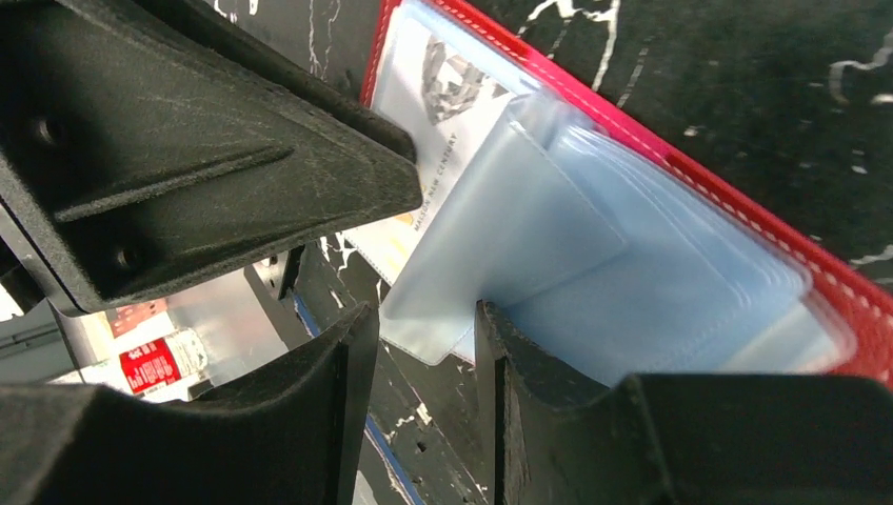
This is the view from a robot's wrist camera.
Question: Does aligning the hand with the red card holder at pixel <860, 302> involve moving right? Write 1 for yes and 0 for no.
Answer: 1

